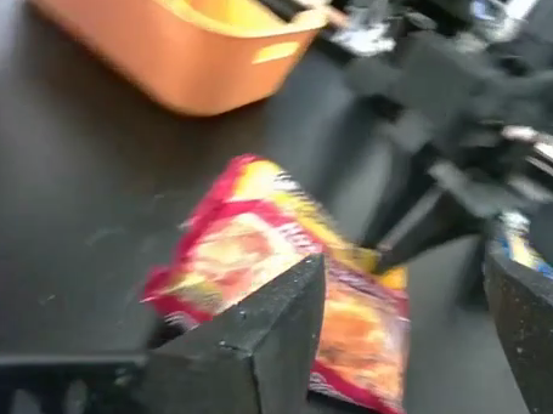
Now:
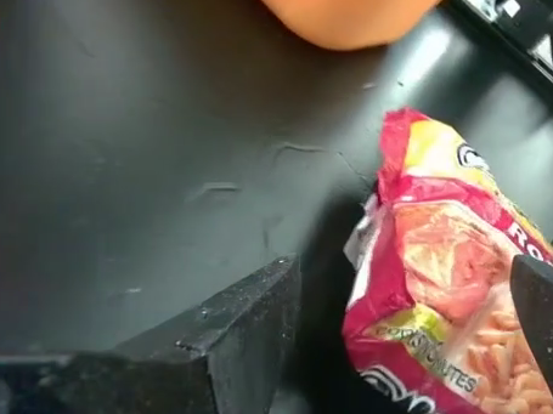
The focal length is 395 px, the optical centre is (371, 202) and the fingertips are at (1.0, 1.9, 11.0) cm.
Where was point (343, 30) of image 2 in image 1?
[210, 103]
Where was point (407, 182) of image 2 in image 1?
[224, 206]
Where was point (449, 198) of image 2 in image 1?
[246, 212]
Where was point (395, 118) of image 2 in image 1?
[232, 163]
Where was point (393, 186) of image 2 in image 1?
[214, 210]
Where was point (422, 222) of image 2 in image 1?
[221, 228]
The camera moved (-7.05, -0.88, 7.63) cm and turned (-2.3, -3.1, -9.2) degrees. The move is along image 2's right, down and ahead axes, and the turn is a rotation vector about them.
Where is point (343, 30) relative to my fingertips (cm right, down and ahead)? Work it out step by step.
Match in image 1: (210, 103)
Lens distortion: small
Without the rotation = (210, 103) rotated by (2.3, 3.1, 9.2) degrees = (251, 65)
Disparity in x = 251 - 343 = -92 px
Pixels from centre = 251 - 371 = -120 px
Depth = (focal length * move right - pixels from centre * move ahead) / disparity = (395 * (-7.05) - (-120) * 7.63) / (-92) = (-2784.75 - (-915.6)) / (-92) = -1869.15 / (-92) = 20.3 cm
Right of the camera = (x - centre x) * depth / focal length = (343 - 371) * 20.3 / 395 = -1.4 cm
Down from the camera = (y - centre y) * depth / focal length = (30 - 202) * 20.3 / 395 = -8.8 cm
Offset = (right, down, depth) - fingertips = (-1.4, -8.8, 20.3) - (1.0, 1.9, 11.0) = (-2.4, -10.7, 9.3) cm
Between the fingers? no
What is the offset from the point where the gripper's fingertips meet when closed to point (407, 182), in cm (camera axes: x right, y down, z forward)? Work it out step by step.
Match in image 1: (224, 206)
Lens distortion: small
Without the rotation = (224, 206) rotated by (2.3, 3.1, 9.2) degrees = (250, 169)
Disparity in x = 250 - 407 = -157 px
Pixels from centre = 250 - 371 = -121 px
Depth = (focal length * move right - pixels from centre * move ahead) / disparity = (395 * (-7.05) - (-121) * 7.63) / (-157) = (-2784.75 - (-923.23)) / (-157) = -1861.52 / (-157) = 11.9 cm
Right of the camera = (x - centre x) * depth / focal length = (407 - 371) * 11.9 / 395 = 1.1 cm
Down from the camera = (y - centre y) * depth / focal length = (182 - 202) * 11.9 / 395 = -0.6 cm
Offset = (right, down, depth) - fingertips = (1.1, -0.6, 11.9) - (1.0, 1.9, 11.0) = (0.1, -2.5, 0.9) cm
Between the fingers? no
